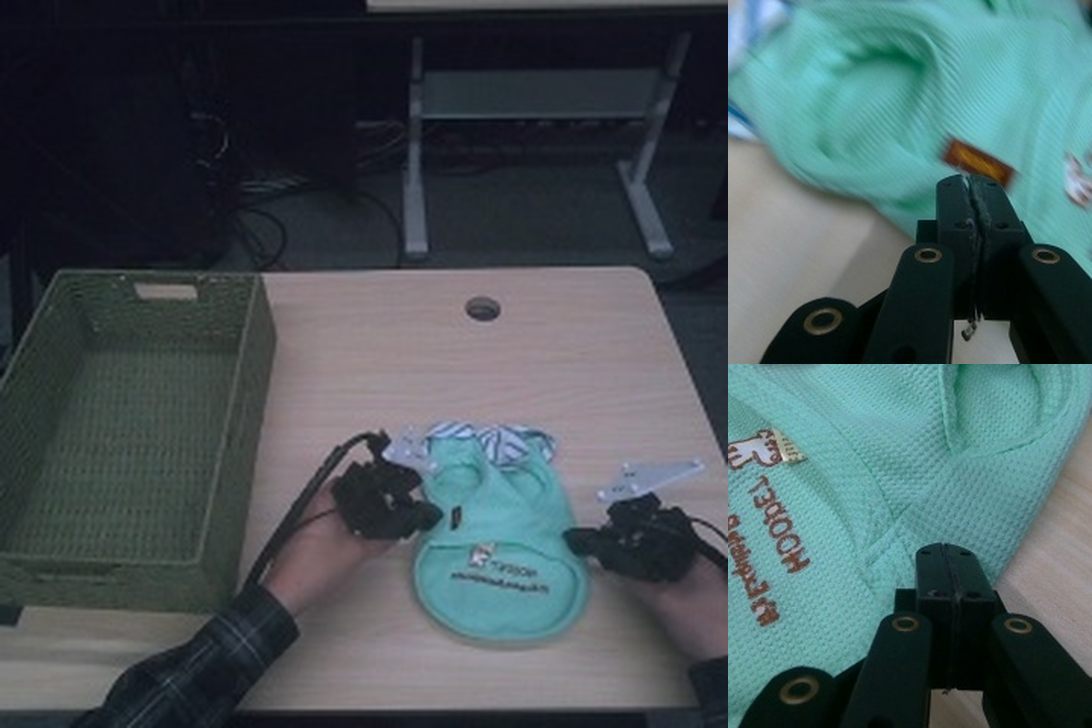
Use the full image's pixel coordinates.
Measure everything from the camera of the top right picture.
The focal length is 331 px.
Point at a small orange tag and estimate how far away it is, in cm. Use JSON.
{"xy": [979, 161], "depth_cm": 11.3}
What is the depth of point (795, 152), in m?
0.112
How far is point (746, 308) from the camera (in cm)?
11.2
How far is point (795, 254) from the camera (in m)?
0.121
